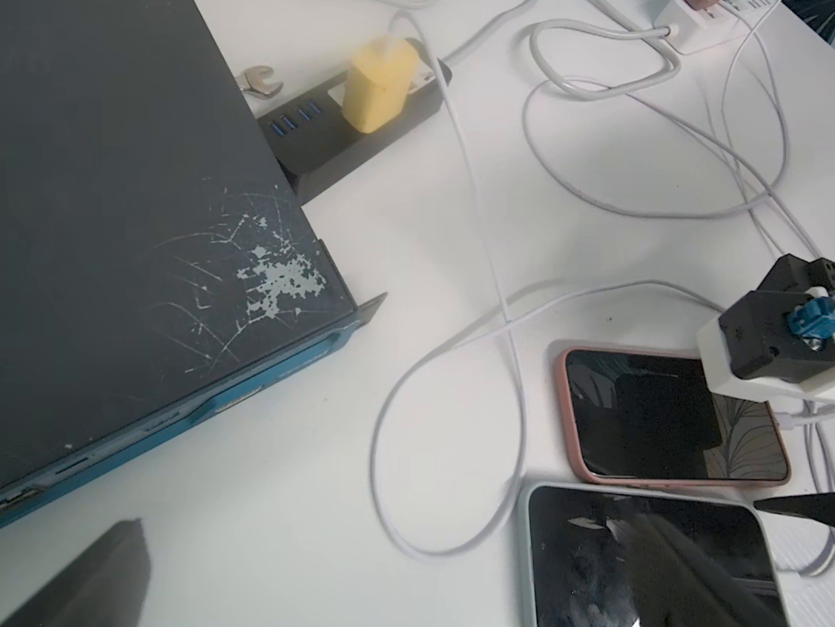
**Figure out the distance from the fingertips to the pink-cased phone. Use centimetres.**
Measured from the fingertips, the pink-cased phone is 22.6 centimeters away.

